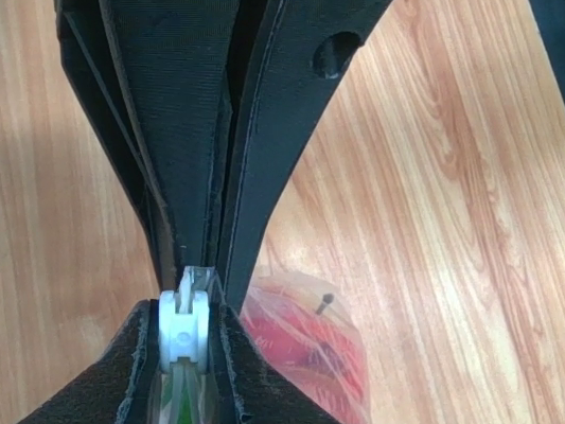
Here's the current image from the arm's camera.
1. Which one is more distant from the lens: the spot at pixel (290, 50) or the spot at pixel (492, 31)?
The more distant is the spot at pixel (492, 31).
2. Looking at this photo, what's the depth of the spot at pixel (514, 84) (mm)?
433 mm or so.
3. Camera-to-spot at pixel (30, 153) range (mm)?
Depth: 398 mm.
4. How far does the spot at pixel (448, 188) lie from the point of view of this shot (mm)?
411 mm, roughly.
